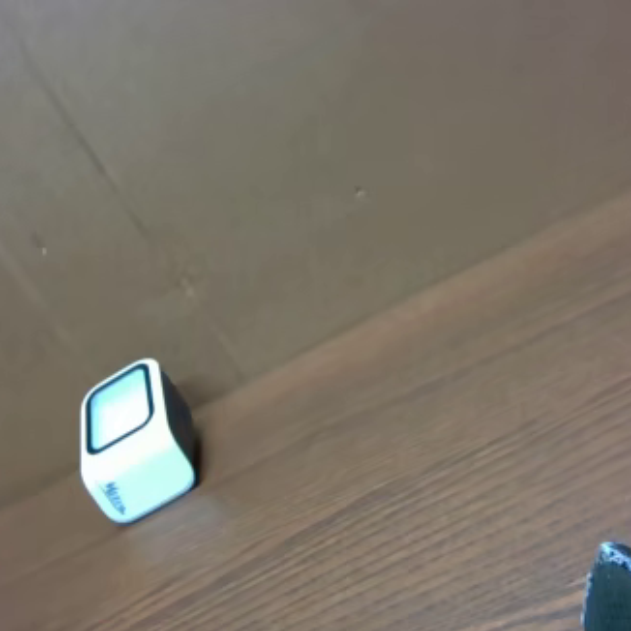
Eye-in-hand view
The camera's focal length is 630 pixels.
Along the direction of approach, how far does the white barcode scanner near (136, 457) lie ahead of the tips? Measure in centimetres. approx. 36.5 centimetres
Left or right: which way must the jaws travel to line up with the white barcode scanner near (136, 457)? left
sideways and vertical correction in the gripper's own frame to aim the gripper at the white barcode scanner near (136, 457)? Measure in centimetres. left: 12.1 centimetres / down: 23.1 centimetres
